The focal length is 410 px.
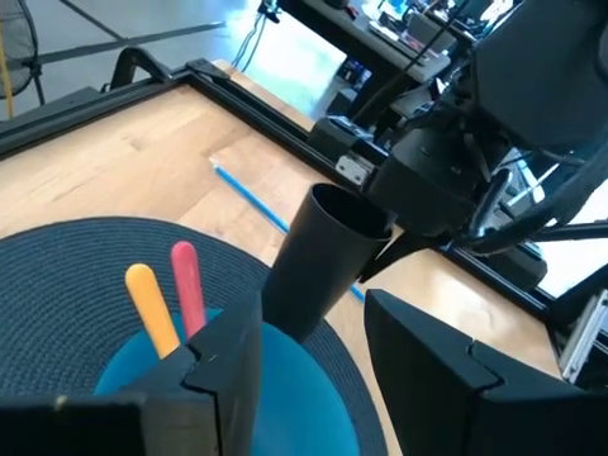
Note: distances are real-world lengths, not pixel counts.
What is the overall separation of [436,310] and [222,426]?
551 mm

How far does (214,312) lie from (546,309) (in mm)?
621

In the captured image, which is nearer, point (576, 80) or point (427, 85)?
point (576, 80)

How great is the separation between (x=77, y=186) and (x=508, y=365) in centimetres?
41.8

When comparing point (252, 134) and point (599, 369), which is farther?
point (599, 369)

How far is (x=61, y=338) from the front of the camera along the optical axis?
28.3 cm

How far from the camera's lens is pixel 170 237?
405mm

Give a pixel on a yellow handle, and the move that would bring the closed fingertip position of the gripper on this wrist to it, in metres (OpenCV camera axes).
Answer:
(155, 310), offset (-0.093, 0.030, 0.133)

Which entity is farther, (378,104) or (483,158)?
(378,104)

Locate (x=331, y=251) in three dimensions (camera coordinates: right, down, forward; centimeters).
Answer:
(1.9, 1.7, 30.1)

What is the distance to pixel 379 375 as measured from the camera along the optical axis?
0.316ft

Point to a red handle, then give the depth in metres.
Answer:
(186, 285), 0.264 metres

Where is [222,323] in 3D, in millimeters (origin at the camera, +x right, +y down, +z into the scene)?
(-17, 19, 82)

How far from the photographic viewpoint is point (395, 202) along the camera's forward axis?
24.0 centimetres

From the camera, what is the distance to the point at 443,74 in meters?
1.147

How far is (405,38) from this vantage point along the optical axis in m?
1.103

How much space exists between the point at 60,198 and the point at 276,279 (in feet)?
0.731

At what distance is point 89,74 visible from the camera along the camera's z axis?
2.101 meters

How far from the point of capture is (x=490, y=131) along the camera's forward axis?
248 mm
